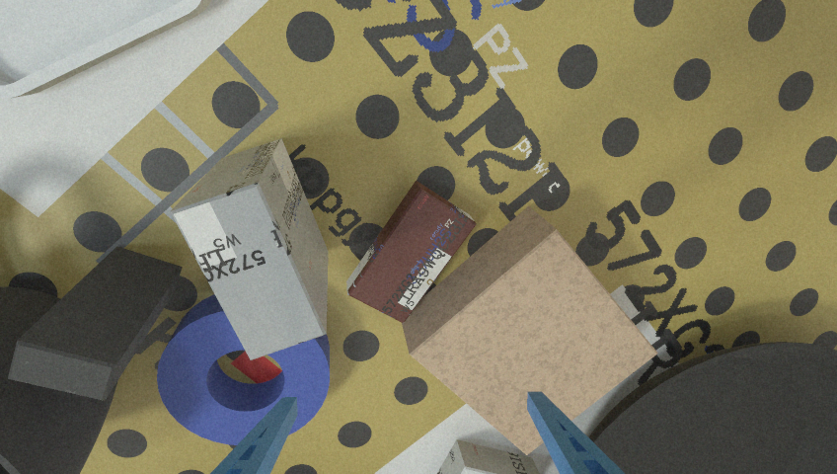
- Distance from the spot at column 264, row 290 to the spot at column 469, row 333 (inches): 3.7
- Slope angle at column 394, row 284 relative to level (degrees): 0
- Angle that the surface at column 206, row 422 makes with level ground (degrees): 0
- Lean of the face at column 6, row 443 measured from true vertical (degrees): 0
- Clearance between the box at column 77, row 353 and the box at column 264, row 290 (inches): 1.3
